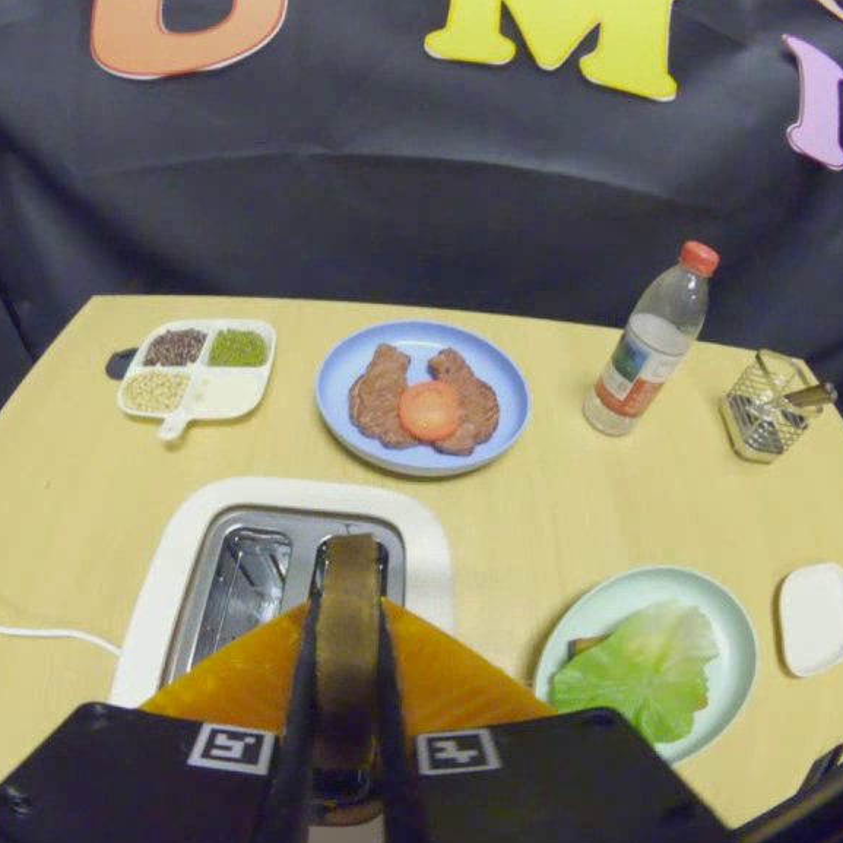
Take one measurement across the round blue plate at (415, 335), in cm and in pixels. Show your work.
Physical size ≈ 20.9 cm
Opposite edges: (318, 381), (528, 416)
Size in the image = √((528 − 318)² + (416 − 381)²) = 213 px
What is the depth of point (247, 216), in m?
0.598
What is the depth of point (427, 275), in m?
0.672
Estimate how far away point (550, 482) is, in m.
0.403
